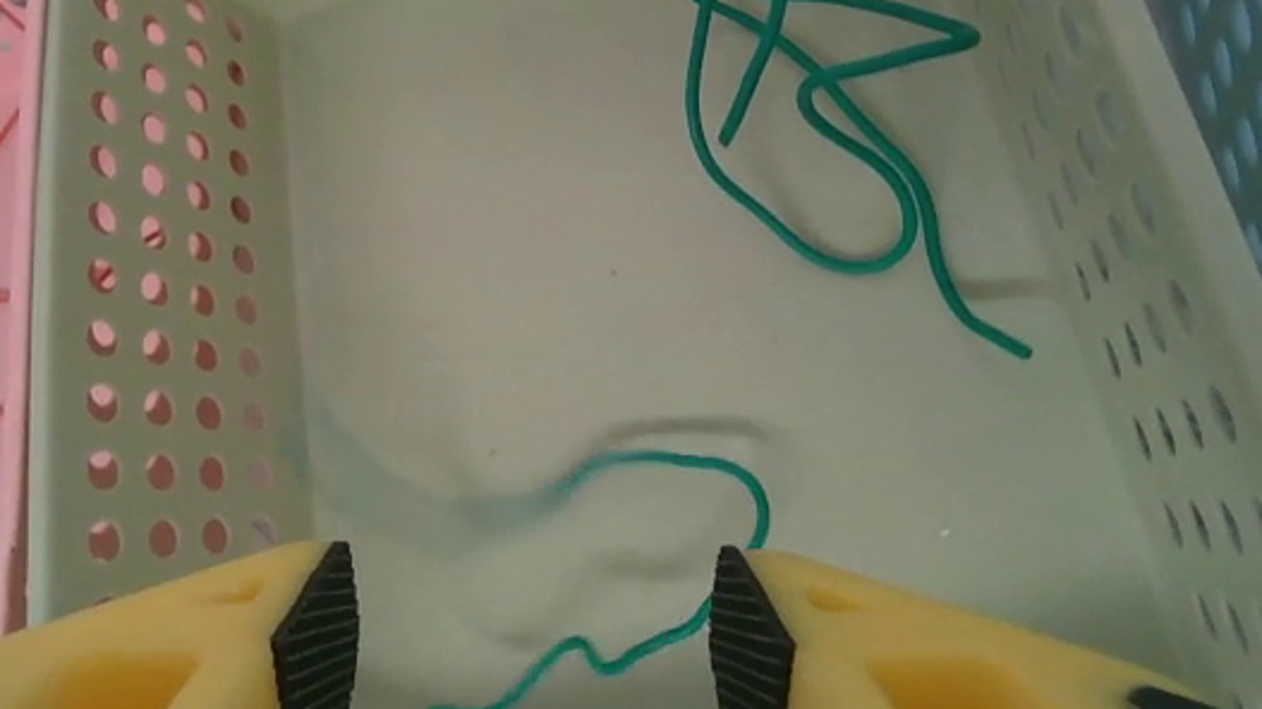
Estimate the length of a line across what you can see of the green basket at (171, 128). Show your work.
Real span ≈ 22.1 cm
Edges: (37, 222), (1234, 222)
Span in pixels = 1234 - 37 = 1197 px
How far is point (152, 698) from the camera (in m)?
0.072
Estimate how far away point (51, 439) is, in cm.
19.5
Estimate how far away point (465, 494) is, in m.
0.240
